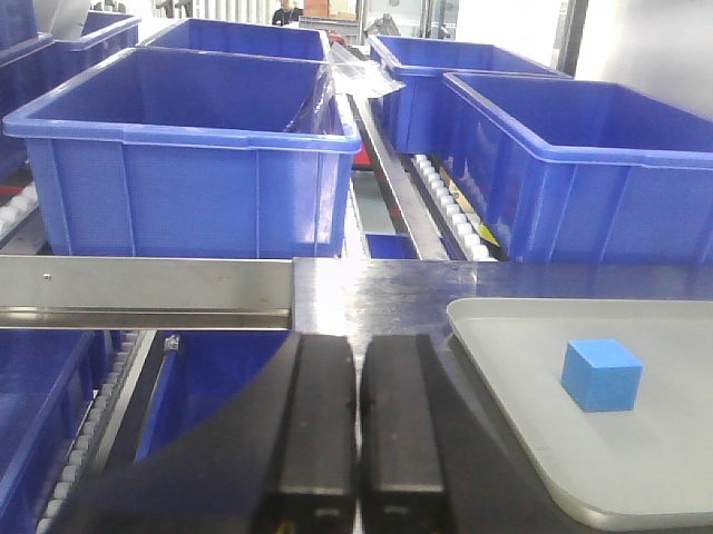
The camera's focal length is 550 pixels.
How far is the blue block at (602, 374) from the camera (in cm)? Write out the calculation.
True size ≈ 5.0 cm
Edge pixels: (602, 338), (602, 411)
Apparent size = 411 - 338 = 73 px
Depth = focal length × true size / apparent size = 550 × 5.0 / 73 = 37.7 cm
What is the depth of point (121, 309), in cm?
63.8
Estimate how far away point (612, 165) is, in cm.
61.0
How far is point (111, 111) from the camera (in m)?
0.805
